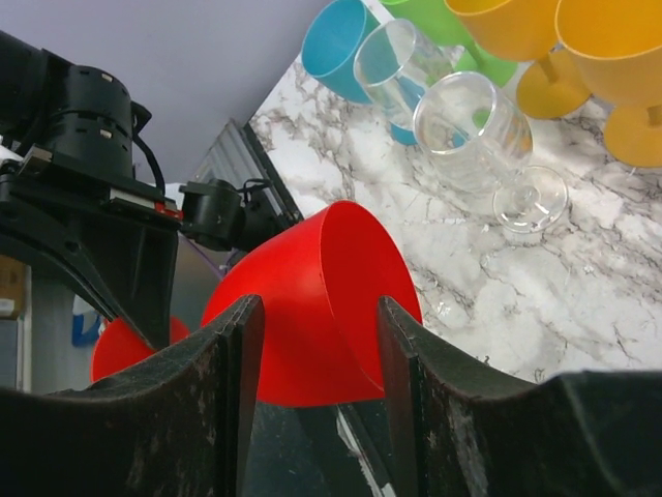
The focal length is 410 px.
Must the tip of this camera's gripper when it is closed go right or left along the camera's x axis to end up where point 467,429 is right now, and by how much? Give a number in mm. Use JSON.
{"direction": "right", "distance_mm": 22}

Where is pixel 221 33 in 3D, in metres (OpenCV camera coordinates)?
(-0.188, -0.364, 0.672)

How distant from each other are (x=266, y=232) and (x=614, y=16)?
0.46 m

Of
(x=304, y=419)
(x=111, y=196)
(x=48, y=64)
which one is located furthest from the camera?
(x=304, y=419)

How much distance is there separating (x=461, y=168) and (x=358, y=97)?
184 millimetres

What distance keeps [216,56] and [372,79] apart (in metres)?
0.47

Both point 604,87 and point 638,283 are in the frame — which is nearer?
point 604,87

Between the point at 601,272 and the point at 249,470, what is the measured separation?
1.609ft

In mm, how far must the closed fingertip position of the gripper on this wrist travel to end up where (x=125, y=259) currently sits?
164

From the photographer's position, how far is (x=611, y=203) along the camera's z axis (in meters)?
0.35

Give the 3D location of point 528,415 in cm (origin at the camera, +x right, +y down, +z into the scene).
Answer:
(1.9, 1.6, 3.9)

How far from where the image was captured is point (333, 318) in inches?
5.50

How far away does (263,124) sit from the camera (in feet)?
2.38

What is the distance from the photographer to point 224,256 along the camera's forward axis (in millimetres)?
698

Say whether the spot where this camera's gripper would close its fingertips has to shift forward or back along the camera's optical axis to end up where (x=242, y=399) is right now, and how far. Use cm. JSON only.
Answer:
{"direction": "back", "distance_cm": 3.6}

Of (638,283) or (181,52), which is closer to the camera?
(638,283)

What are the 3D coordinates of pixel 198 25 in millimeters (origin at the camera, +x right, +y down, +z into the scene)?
(-220, -365, 648)

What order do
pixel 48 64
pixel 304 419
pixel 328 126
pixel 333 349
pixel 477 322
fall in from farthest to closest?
pixel 328 126 → pixel 304 419 → pixel 477 322 → pixel 48 64 → pixel 333 349

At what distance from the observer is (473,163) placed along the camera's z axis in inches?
10.48

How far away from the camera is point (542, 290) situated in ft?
1.21

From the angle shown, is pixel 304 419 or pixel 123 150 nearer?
pixel 123 150

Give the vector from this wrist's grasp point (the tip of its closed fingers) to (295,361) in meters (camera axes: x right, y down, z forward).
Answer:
(-0.009, 0.022, 0.005)

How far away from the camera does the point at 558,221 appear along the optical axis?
37.4cm

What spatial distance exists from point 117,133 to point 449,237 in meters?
0.33

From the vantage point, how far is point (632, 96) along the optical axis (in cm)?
25.2

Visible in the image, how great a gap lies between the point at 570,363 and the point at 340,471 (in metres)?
0.27

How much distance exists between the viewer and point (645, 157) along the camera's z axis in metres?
0.34
